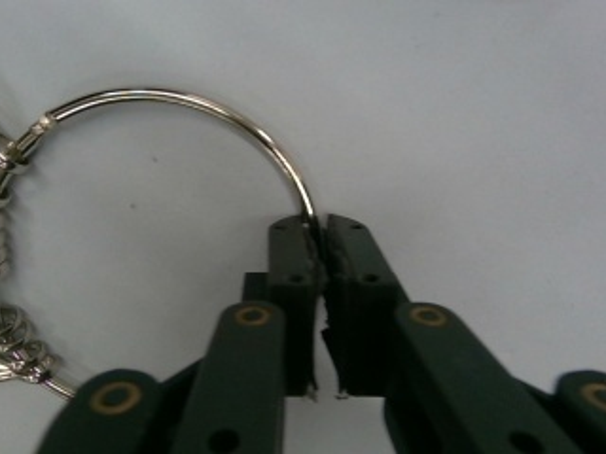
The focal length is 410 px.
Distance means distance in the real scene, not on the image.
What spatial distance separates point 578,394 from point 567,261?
0.227ft

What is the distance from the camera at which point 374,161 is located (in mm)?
105

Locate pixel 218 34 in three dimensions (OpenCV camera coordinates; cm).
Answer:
(-2.0, -4.5, 9.5)

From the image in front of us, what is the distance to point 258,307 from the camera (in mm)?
70

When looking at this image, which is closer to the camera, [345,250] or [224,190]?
[345,250]

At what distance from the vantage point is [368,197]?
10.7 cm

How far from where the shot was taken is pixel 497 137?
105mm

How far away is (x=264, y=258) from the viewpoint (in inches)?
4.29

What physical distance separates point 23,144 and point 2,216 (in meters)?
0.020

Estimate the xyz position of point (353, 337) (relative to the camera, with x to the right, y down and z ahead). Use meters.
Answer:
(0.009, 0.020, 0.074)

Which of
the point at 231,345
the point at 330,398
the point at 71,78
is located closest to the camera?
the point at 231,345

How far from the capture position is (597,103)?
0.105m

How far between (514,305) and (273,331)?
0.270 ft

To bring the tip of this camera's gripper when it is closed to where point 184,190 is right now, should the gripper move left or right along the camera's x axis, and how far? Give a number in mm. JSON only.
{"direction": "left", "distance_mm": 33}

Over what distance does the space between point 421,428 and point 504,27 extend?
9.1 centimetres

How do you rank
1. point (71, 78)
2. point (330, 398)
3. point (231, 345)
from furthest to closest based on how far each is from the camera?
point (330, 398) → point (71, 78) → point (231, 345)

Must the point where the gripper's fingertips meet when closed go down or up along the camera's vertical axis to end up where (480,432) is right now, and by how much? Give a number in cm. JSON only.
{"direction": "down", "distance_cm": 1.6}

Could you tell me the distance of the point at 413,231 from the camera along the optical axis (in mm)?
110

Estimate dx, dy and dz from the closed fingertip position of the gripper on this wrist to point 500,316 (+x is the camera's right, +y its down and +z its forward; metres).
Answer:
(0.053, 0.019, 0.005)

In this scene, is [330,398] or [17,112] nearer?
[17,112]

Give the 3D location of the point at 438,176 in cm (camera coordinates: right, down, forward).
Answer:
(3.4, -1.3, 10.7)

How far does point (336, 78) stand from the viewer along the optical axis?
0.099 meters

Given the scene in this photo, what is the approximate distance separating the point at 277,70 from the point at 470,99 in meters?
0.048

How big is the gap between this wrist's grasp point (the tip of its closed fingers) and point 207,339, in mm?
38

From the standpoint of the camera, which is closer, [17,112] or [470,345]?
[470,345]

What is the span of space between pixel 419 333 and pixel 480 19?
0.253 feet

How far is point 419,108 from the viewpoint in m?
0.102
